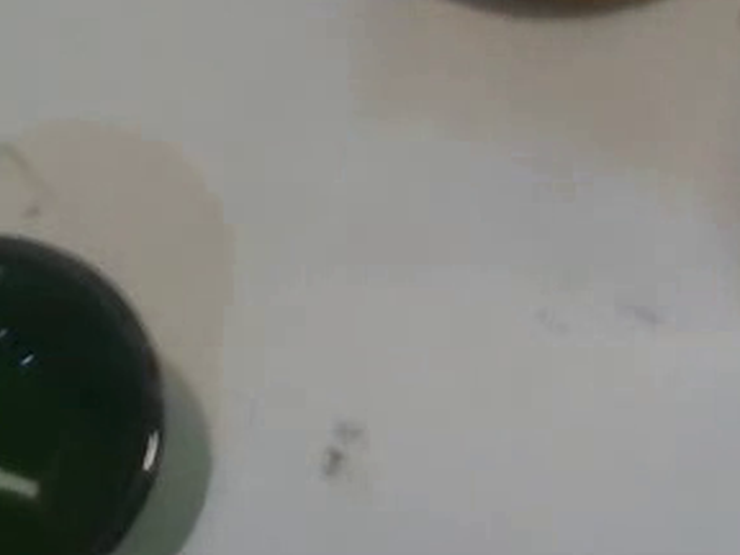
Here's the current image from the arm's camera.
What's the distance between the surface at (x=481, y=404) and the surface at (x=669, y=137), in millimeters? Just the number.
89
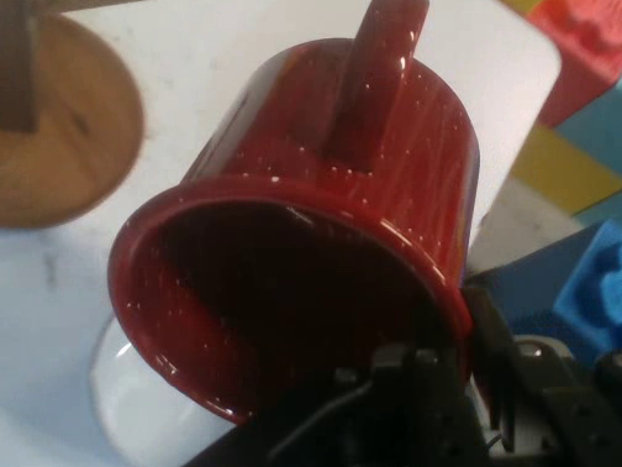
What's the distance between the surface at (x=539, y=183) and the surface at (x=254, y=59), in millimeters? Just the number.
882
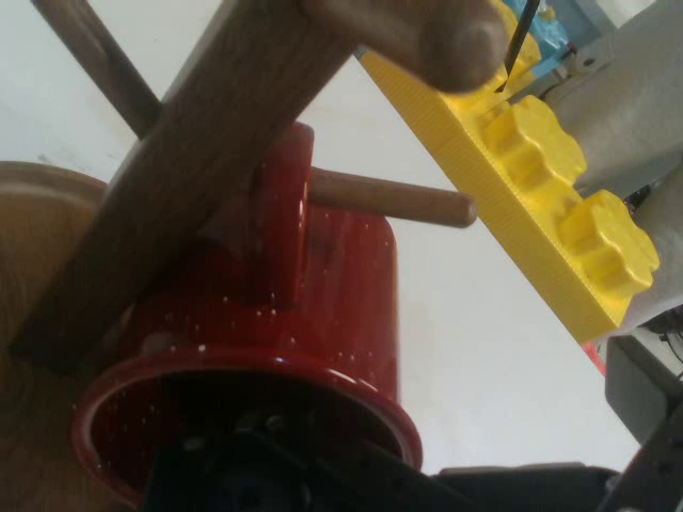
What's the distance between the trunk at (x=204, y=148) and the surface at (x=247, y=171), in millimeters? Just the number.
11
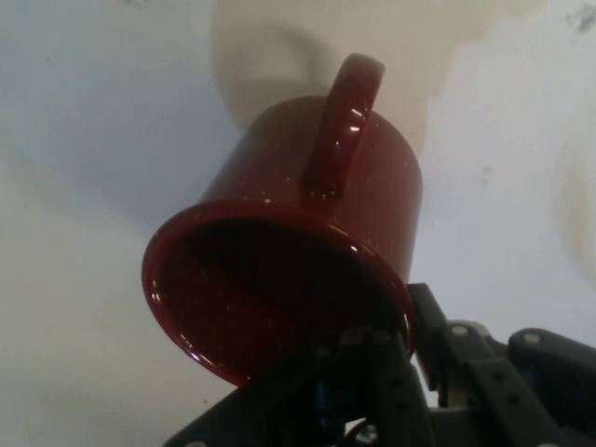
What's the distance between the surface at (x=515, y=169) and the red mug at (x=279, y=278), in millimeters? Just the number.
117
